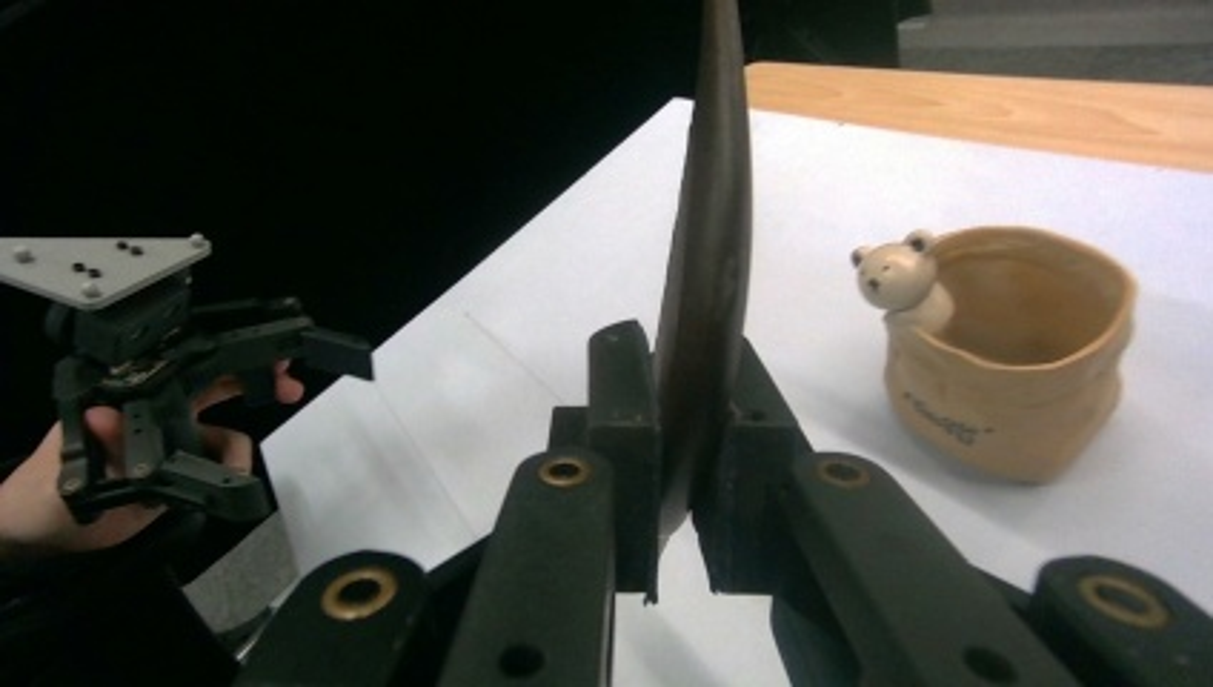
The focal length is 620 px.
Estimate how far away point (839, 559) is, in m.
0.060
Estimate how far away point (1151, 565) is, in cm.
21.7
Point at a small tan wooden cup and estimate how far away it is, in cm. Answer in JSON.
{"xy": [1005, 385], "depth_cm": 21.0}
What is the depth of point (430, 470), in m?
0.417
